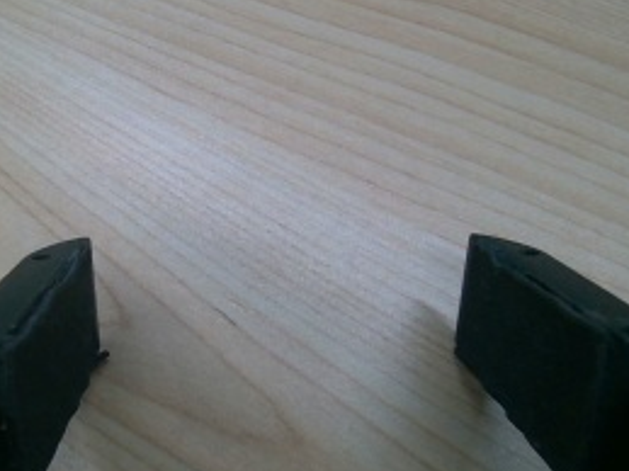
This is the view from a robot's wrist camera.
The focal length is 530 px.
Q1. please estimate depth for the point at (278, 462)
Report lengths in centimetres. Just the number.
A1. 9.4

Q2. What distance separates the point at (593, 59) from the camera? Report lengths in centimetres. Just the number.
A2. 15.7

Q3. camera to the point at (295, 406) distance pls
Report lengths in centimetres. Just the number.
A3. 9.9

